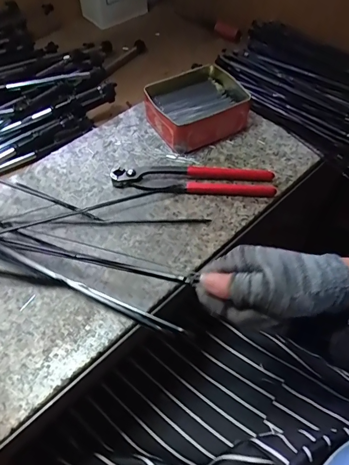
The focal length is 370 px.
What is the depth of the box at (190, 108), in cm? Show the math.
Edge pixels: (151, 124), (247, 91)
True span parallel to the image plane ~ 13.8 cm
Span in pixels = sqrt((247 - 151)**2 + (124 - 91)**2) = 102 px
Depth = focal length * true span / span in pixels = 370 * 13.8 / 102 = 50.1 cm
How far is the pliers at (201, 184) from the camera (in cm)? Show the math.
Edge pixels: (110, 177), (274, 186)
True span parallel to the image plane ~ 19.8 cm
Span in pixels = sqrt((274 - 110)**2 + (186 - 177)**2) = 164 px
Depth = focal length * true span / span in pixels = 370 * 19.8 / 164 = 44.7 cm
